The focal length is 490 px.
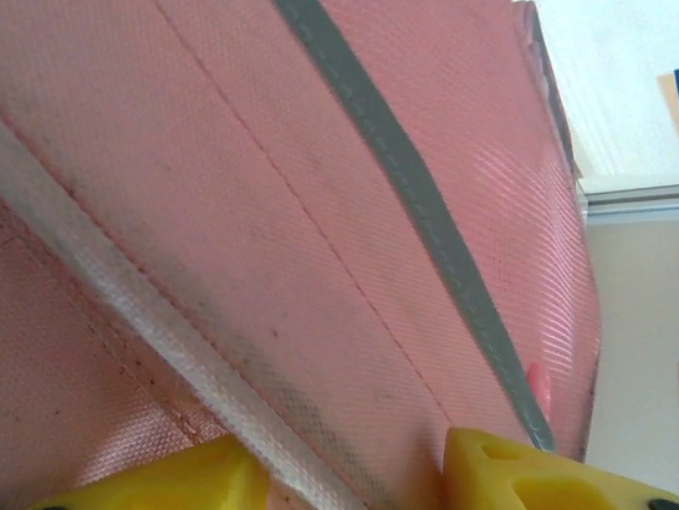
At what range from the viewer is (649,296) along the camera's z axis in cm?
70.1

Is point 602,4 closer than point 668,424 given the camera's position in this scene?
Yes

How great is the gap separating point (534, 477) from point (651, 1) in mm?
524

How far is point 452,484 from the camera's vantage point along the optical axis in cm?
8.5

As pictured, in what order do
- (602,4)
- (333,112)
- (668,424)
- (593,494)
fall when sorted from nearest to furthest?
(593,494) → (333,112) → (602,4) → (668,424)

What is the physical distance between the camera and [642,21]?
1.526ft

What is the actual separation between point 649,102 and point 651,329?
320 mm

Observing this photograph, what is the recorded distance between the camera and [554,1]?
46.5 centimetres

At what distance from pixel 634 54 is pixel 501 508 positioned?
0.577m

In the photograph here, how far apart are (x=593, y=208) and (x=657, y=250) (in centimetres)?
11.2

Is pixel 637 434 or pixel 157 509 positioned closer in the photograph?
pixel 157 509

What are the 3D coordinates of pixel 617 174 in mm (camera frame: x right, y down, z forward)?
(411, -119, 715)

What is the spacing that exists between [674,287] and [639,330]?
3.04 inches

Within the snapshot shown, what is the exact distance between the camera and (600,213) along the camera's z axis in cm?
77.2

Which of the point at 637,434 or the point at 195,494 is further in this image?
the point at 637,434

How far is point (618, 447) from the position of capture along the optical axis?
657 mm

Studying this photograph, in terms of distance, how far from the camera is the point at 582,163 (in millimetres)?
706

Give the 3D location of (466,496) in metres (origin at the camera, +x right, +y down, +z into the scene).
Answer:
(0.020, 0.038, 0.076)

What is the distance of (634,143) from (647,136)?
0.022m

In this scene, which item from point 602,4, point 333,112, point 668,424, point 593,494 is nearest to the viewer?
point 593,494

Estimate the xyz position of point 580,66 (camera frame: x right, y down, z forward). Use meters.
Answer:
(0.264, -0.206, 0.534)

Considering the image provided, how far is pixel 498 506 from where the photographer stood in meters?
0.062

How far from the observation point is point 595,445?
26.55 inches
